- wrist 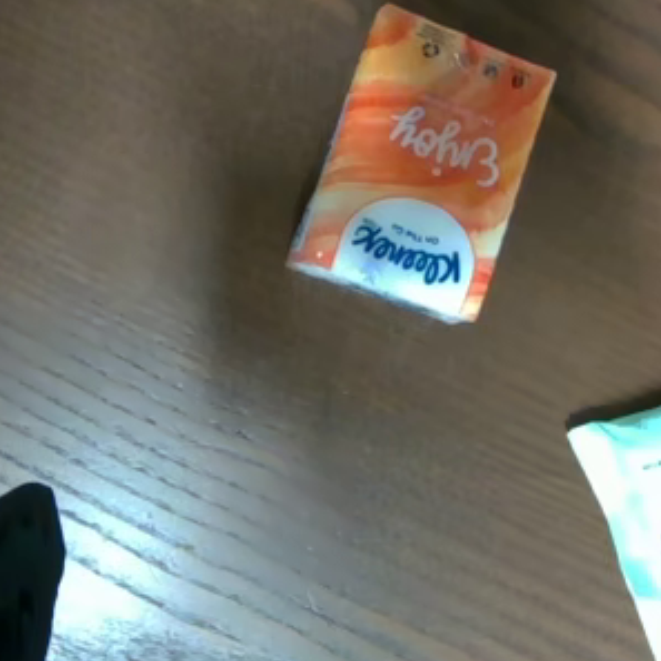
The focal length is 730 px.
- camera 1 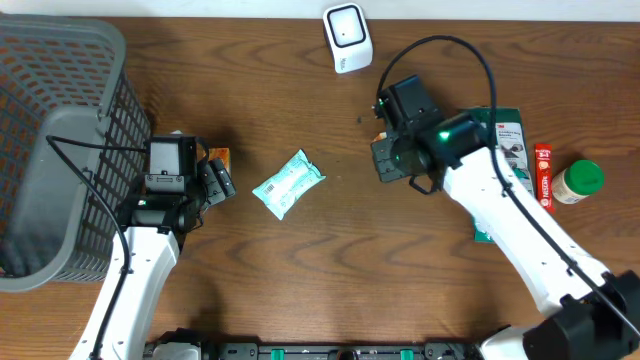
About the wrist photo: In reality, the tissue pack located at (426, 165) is 52 millimetres wide.
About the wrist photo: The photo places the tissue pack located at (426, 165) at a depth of 192 millimetres.
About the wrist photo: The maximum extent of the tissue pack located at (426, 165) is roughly 74 millimetres.
